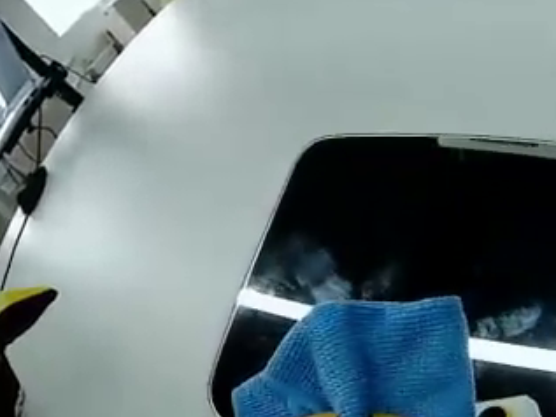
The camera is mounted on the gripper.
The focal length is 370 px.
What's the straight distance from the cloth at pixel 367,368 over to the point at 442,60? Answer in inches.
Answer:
7.7 in
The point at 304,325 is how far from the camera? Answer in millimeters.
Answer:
114 mm
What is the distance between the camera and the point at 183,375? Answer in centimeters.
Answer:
17.9 cm
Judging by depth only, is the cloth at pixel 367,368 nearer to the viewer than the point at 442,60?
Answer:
yes
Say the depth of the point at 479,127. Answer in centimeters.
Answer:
16.5 cm
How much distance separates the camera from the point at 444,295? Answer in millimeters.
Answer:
129 mm
